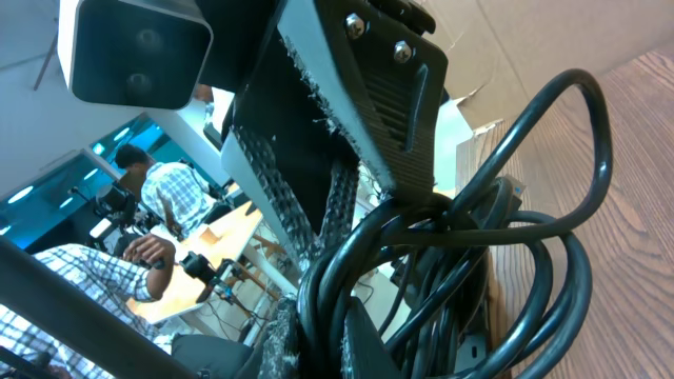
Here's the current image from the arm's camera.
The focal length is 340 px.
closer: the point at [117, 350] or the point at [131, 22] = The point at [131, 22]
farther target (the point at [236, 128], the point at [58, 112]) = The point at [58, 112]
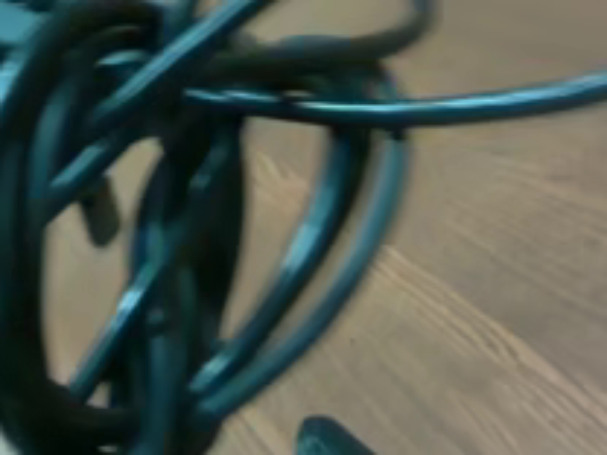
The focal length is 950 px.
closer: the point at [494, 269] or the point at [284, 196] = The point at [494, 269]
farther target (the point at [342, 415], the point at [593, 453]) = The point at [342, 415]
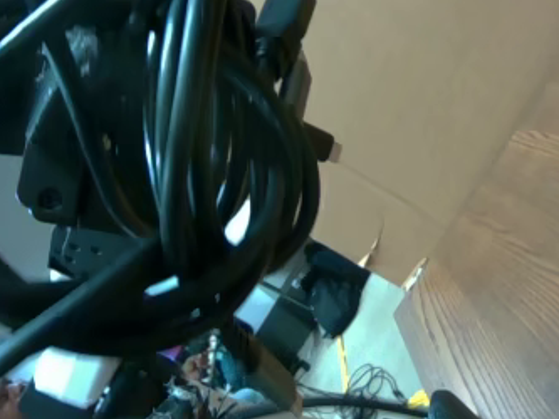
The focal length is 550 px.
closer: the point at [34, 123] or the point at [338, 382] = The point at [34, 123]
farther target (the point at [165, 320], the point at [163, 389]) = The point at [163, 389]
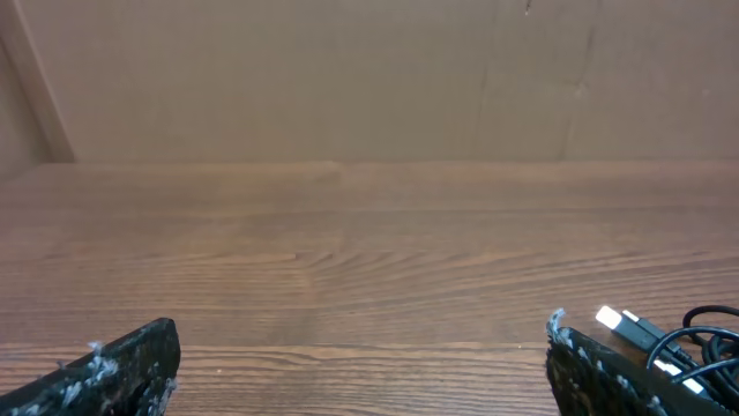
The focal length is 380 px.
closer: the point at [128, 178] or the point at [569, 384] = The point at [569, 384]
farther target (the point at [94, 66], the point at [494, 265]) = The point at [94, 66]
